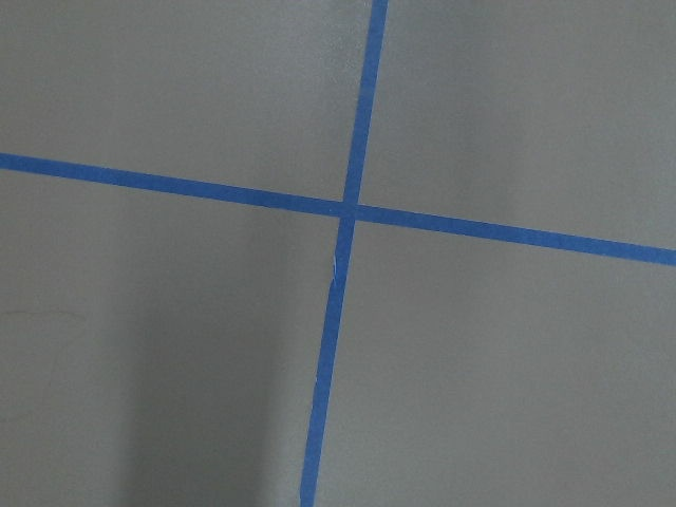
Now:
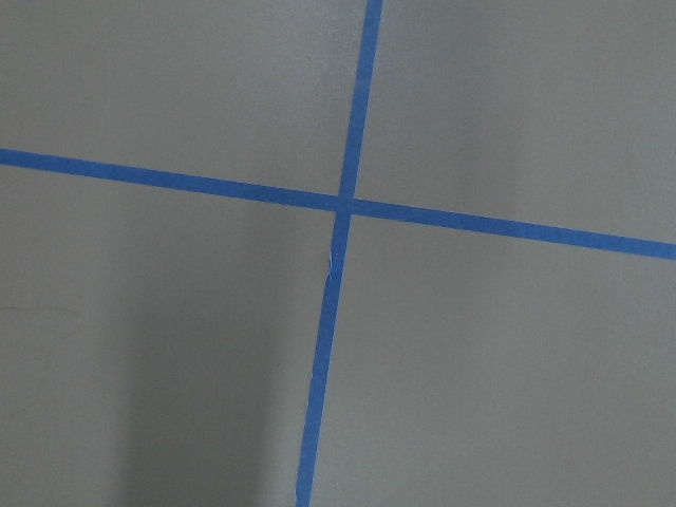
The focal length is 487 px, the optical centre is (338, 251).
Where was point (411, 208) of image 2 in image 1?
[414, 214]
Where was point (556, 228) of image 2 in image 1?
[557, 234]
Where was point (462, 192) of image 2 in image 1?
[464, 199]
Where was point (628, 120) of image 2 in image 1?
[629, 128]
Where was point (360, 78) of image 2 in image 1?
[365, 86]
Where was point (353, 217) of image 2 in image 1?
[357, 222]
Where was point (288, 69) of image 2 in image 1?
[294, 76]
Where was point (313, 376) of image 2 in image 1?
[317, 380]
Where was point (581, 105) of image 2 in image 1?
[582, 112]
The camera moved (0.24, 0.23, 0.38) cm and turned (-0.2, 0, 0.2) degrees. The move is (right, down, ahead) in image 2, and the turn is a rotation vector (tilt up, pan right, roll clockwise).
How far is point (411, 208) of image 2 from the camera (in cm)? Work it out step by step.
Same point in image 1: (414, 214)
Lens distortion: small
Without the rotation = (414, 214) rotated by (0.2, 0, -0.2) degrees = (414, 212)
Parallax in y = 212 − 208 = 4 px, too small to triangulate
Estimated depth ≈ 31.8 cm
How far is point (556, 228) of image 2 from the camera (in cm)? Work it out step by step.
Same point in image 1: (557, 234)
Lens distortion: small
Without the rotation = (557, 234) rotated by (0.2, 0, -0.2) degrees = (557, 232)
Parallax in y = 232 − 228 = 4 px, too small to triangulate
Estimated depth ≈ 32.1 cm
